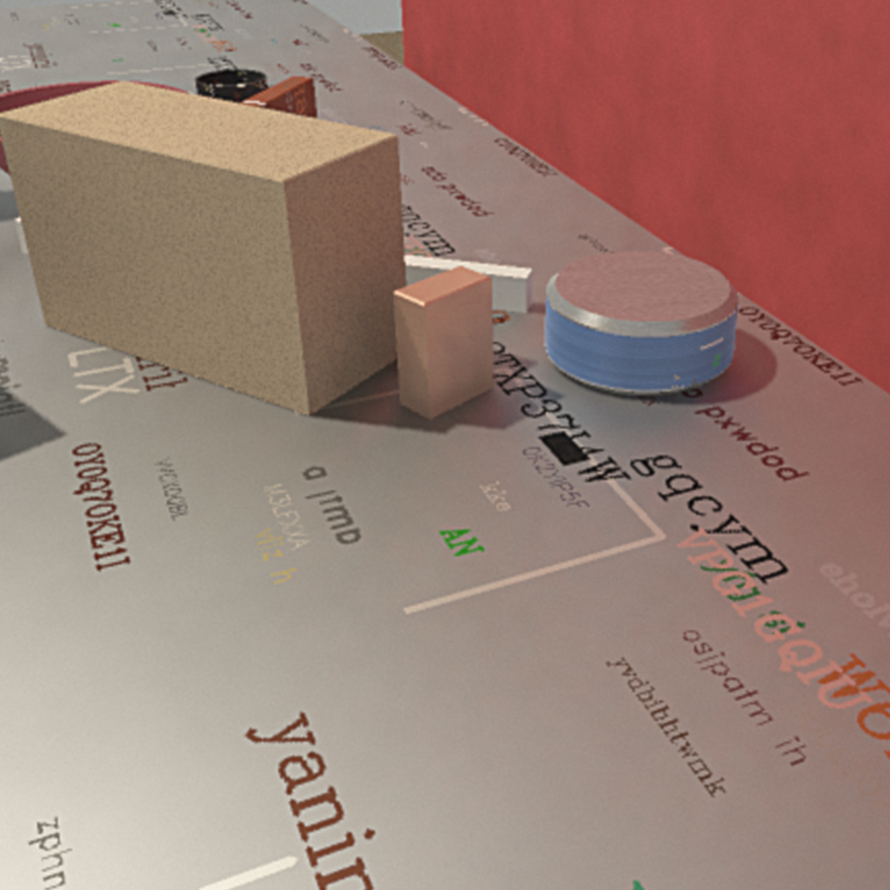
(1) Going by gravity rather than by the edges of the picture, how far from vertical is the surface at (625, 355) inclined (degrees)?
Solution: 0
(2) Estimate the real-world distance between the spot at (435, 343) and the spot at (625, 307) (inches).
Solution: 3.3
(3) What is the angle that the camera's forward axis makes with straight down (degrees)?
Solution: 58
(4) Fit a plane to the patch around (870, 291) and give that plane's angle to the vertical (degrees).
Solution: 0
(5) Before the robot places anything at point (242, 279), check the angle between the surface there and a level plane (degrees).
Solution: 90
